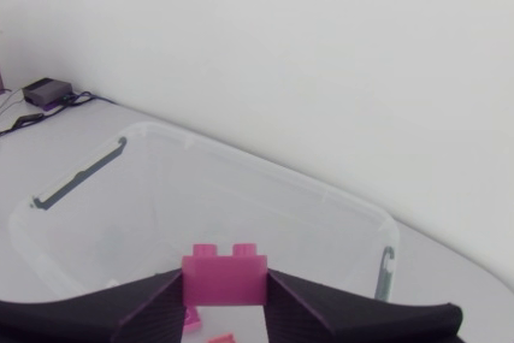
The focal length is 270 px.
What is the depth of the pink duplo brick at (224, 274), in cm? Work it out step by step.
Physical size: about 1.8 cm
Endpoints: (224, 256), (224, 305)
Size in pixels = 305 - 256 = 49 px
Depth = focal length * physical size / size in pixels = 270 * 1.8 / 49 = 9.9 cm
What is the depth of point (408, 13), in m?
0.254
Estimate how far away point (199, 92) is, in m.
0.548
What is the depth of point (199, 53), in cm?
49.0
